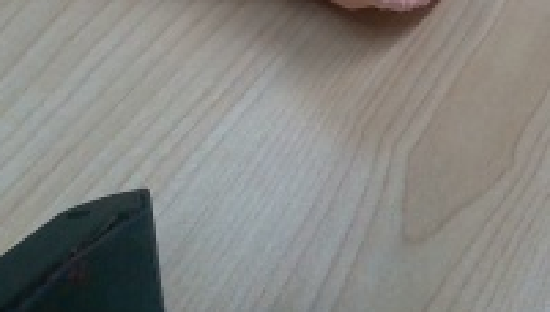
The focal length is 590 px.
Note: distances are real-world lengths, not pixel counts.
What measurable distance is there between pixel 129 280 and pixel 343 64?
9.2 centimetres

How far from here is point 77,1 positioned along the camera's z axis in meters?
0.181

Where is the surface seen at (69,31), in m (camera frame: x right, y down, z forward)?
(-0.053, -0.033, 0.173)

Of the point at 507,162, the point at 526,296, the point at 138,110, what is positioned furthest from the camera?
the point at 138,110

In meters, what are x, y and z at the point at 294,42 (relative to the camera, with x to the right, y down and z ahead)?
(0.006, -0.030, 0.164)

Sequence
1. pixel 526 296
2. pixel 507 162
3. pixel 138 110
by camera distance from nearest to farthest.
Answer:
pixel 526 296 → pixel 507 162 → pixel 138 110

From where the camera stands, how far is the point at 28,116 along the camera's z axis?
15.4cm

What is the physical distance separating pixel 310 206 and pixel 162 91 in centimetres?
5.1

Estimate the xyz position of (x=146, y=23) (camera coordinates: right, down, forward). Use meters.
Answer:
(-0.034, -0.036, 0.173)

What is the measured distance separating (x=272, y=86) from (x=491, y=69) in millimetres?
57

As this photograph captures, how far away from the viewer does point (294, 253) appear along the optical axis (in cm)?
12.3

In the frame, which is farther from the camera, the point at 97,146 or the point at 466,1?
the point at 466,1

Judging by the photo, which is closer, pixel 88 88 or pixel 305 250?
pixel 305 250

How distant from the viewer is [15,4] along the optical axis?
18.2 cm

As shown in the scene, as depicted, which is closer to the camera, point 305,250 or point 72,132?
point 305,250

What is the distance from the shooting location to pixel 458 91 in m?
0.147

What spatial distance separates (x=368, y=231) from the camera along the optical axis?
0.407ft

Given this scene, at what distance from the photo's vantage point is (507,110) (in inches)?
5.57

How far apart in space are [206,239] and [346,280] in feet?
0.101

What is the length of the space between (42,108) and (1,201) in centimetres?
2.7

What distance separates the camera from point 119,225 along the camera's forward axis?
0.083m

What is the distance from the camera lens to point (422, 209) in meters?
0.126

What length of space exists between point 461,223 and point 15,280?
0.283 feet
